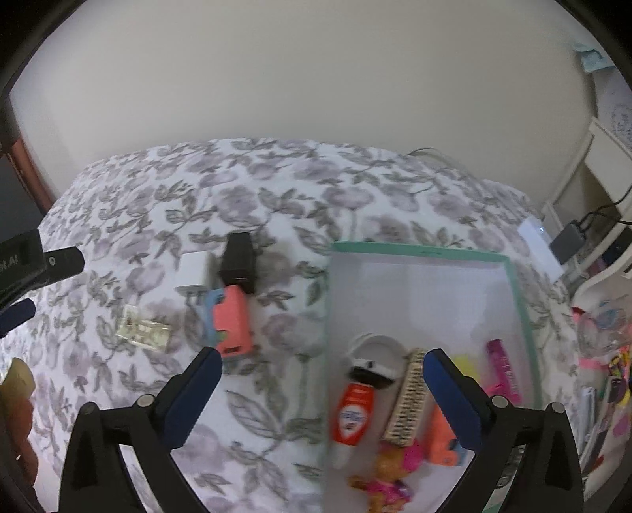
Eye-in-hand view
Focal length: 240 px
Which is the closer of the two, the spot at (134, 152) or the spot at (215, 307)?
spot at (215, 307)
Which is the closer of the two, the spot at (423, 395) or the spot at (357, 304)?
spot at (423, 395)
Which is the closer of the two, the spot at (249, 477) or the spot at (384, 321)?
spot at (249, 477)
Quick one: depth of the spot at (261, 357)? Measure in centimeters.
20.5
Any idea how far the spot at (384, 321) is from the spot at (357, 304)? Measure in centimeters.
3.1
